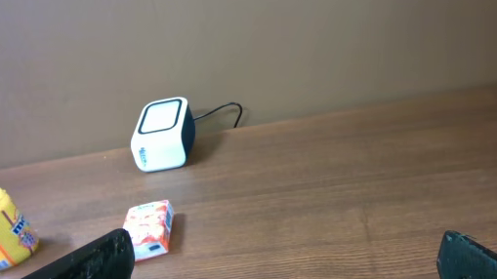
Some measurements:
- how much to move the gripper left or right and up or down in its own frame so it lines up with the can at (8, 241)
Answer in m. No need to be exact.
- left: 0.33 metres, then down: 0.21 metres
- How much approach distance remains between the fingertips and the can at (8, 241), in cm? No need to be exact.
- 21 centimetres
